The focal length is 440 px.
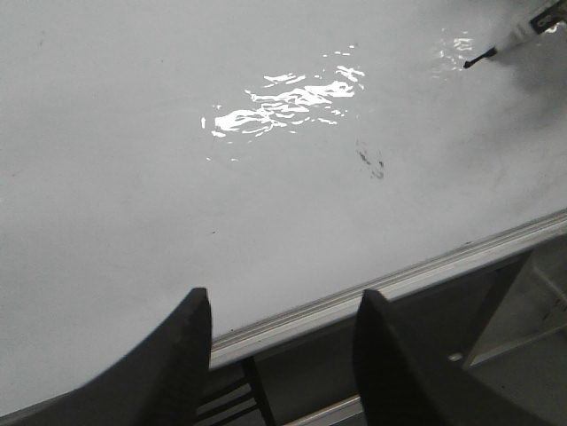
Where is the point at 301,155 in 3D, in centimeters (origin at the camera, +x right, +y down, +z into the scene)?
(1.1, -2.5, 27.4)

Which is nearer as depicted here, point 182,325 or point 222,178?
point 182,325

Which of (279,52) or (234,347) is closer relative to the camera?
(279,52)

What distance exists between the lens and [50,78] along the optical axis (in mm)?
233

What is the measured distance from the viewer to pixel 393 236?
0.293 metres

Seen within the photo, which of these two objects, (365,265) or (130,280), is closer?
(130,280)

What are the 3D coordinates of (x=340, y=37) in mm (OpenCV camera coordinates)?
(35, -96, 267)

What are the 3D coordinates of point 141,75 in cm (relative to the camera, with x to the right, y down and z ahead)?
(-7.9, -6.6, 24.2)

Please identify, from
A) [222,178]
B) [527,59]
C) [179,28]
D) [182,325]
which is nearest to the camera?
[182,325]

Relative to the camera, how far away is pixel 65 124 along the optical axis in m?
0.239

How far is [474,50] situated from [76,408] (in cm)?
29.1

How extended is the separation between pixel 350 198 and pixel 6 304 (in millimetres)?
211

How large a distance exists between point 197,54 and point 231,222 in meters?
0.100

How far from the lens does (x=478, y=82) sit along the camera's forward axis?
0.284 m

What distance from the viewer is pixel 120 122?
0.802 feet

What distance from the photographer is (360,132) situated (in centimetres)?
27.9

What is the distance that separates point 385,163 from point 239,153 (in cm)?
9.5

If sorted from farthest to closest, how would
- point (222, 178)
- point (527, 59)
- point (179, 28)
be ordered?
point (527, 59), point (222, 178), point (179, 28)

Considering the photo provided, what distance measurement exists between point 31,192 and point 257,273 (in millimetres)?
137

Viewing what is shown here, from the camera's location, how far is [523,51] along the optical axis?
0.933 feet

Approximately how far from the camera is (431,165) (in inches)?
11.38

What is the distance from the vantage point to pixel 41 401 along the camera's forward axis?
0.259 metres

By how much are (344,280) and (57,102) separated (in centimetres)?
20.1
